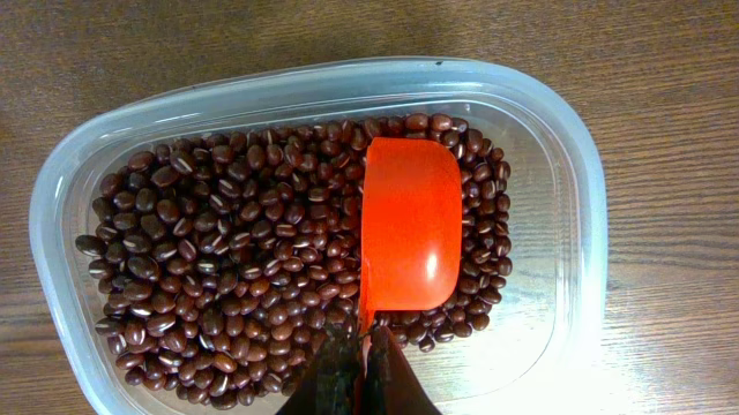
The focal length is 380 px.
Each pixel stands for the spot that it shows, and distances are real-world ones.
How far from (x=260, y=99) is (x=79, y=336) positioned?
90 mm

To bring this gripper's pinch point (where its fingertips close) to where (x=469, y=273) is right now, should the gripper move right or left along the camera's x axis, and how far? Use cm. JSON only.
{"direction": "right", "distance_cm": 3.9}

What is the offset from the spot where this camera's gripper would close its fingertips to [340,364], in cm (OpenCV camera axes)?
(-0.5, -0.5, -2.4)

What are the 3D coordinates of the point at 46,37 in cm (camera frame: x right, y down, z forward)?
(-14.0, -7.4, 16.3)

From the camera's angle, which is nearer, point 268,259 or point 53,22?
point 268,259

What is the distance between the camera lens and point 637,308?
7.34 inches

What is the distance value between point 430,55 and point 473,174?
2.50 inches

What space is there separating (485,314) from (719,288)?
0.435 feet

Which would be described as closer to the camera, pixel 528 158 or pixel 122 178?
pixel 122 178

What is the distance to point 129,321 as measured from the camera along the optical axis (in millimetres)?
115

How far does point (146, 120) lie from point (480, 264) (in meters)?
0.12

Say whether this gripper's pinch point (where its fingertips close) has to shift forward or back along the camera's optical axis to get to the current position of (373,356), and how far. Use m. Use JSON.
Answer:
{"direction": "back", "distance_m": 0.020}

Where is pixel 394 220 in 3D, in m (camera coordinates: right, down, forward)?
(0.008, 0.004, 0.109)

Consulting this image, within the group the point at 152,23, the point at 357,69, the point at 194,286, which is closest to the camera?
the point at 357,69

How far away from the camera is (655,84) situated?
162mm

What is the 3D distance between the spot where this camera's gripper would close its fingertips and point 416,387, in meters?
0.03

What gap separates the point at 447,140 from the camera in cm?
12.5

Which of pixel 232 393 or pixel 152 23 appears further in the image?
pixel 152 23

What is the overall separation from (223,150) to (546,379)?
19.5 centimetres

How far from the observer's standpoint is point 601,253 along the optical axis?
10.5cm

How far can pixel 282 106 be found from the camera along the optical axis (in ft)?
0.33

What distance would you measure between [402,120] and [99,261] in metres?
0.10

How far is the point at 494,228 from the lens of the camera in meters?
0.14

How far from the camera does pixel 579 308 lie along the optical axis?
0.367 ft

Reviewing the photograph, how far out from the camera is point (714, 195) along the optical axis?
0.567 feet

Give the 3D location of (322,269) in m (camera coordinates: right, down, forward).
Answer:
(-0.015, 0.021, 0.127)

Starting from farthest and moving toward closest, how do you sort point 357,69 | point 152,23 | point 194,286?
1. point 152,23
2. point 194,286
3. point 357,69
